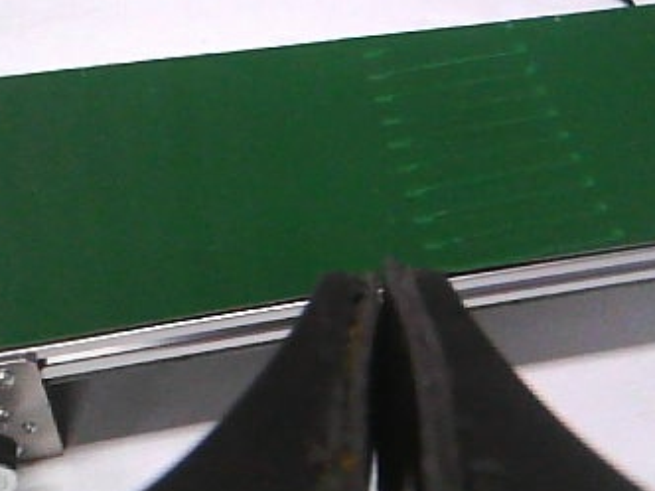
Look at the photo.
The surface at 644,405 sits 0.418m from the camera.
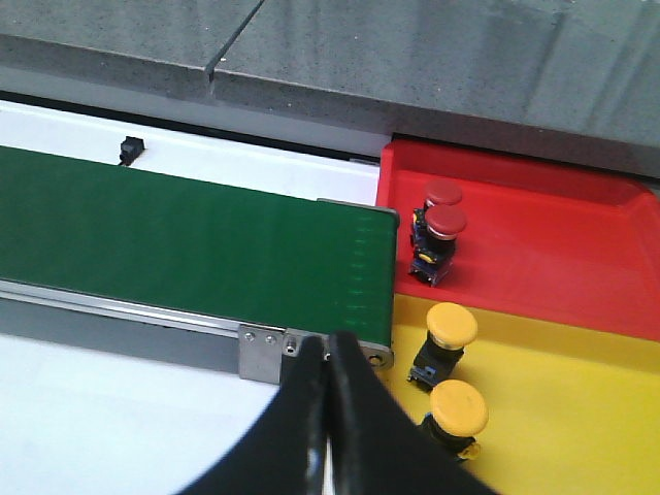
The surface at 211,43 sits 0.635m from the camera.
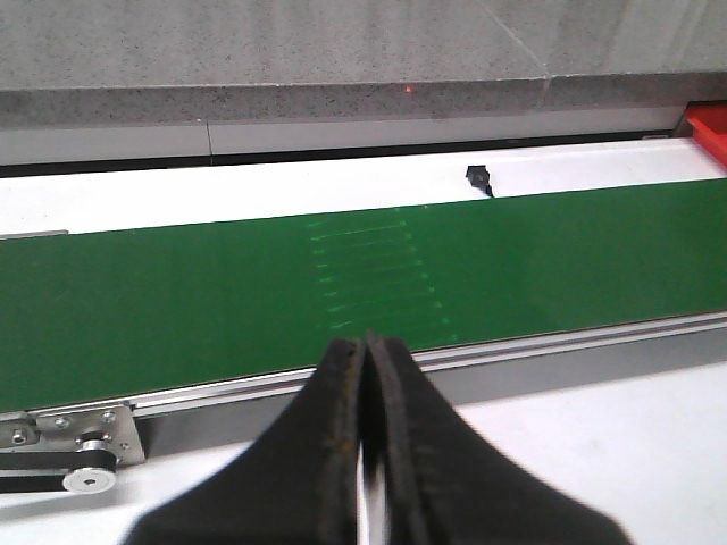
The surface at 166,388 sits 0.328m from the camera.
